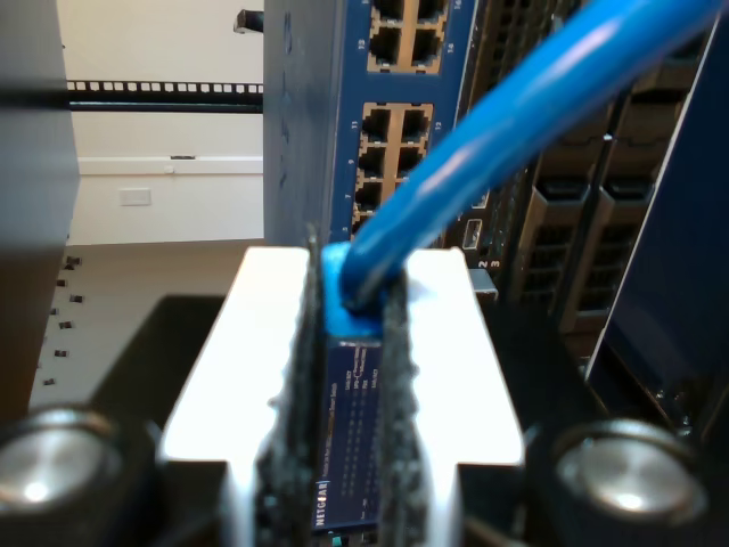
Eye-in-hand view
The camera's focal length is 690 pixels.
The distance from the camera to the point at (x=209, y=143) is 362.1 cm.
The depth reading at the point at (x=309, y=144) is 31.0 cm.
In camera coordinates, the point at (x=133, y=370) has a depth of 7.8 cm.
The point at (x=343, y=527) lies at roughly 36.3 cm from the camera.
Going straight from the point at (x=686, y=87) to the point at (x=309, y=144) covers 15.5 cm.
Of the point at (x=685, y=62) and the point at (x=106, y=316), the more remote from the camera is the point at (x=106, y=316).
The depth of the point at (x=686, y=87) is 26.8 cm.
